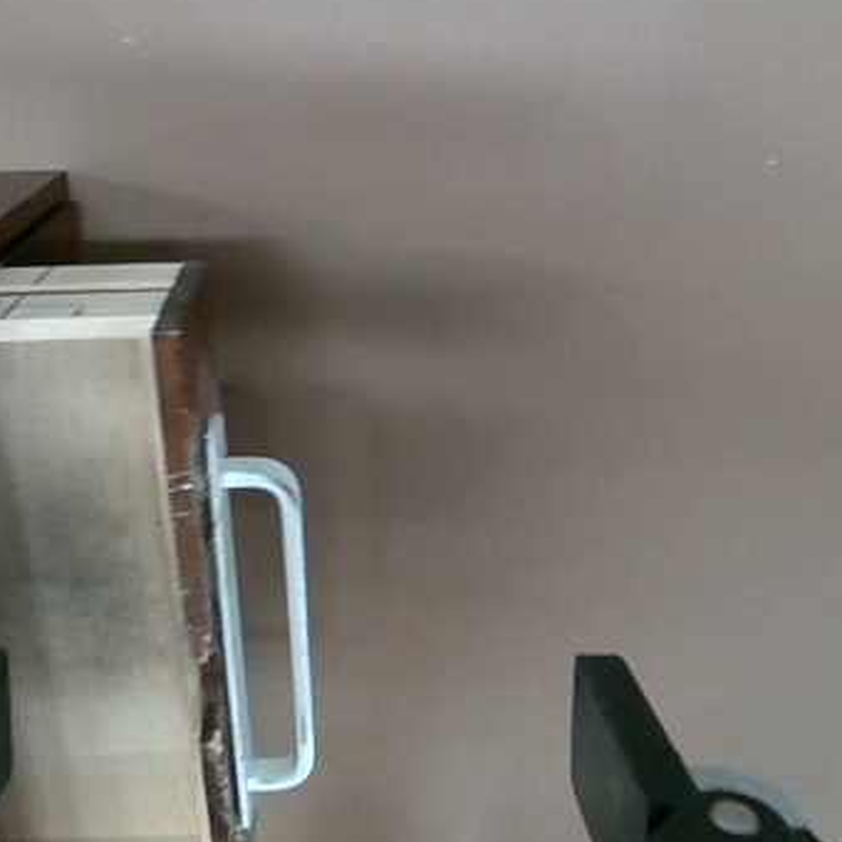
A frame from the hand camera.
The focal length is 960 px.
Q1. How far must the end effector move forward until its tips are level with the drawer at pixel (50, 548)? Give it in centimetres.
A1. Roughly 21.7cm

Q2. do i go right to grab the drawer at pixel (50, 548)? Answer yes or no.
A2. No

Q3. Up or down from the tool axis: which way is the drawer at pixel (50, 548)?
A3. Down

